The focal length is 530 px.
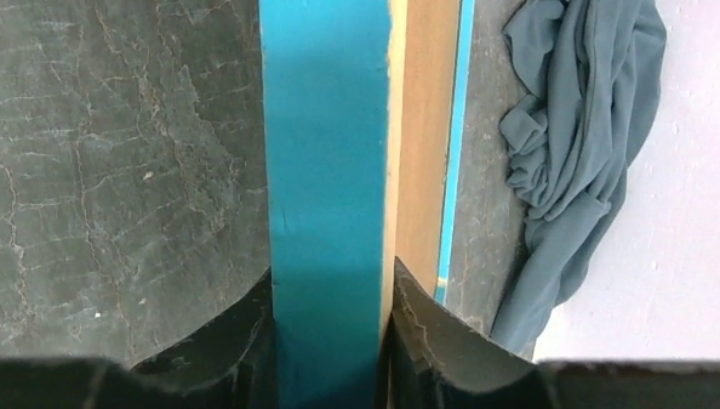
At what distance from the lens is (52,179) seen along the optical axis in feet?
0.788

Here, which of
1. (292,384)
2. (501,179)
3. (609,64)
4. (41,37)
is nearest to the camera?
(292,384)

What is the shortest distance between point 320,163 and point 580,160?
432 mm

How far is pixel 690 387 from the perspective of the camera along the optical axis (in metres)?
0.033

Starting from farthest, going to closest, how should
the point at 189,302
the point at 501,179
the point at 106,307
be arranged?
the point at 501,179 → the point at 189,302 → the point at 106,307

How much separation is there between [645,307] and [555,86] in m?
0.295

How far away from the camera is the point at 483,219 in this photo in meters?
0.496

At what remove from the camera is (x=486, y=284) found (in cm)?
53.6

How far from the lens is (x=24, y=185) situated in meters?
0.233

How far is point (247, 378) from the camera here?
0.068 m

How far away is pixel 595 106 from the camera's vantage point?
447 mm

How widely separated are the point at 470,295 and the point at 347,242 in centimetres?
45.8

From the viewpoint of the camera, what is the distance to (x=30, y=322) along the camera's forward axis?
0.824ft

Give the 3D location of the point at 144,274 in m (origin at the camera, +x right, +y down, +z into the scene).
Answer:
(-0.119, 0.039, 0.285)

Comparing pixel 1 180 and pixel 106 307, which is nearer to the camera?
pixel 1 180

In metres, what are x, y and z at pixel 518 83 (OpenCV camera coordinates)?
(0.140, -0.107, 0.469)

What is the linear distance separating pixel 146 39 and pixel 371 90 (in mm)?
212

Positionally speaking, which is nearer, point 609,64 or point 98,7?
point 98,7

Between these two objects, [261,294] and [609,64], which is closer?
[261,294]

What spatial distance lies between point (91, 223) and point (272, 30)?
222 millimetres

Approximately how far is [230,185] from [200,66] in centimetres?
7.0

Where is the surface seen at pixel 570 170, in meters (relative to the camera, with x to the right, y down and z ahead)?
(0.187, -0.030, 0.473)

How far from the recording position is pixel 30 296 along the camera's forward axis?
0.814 ft
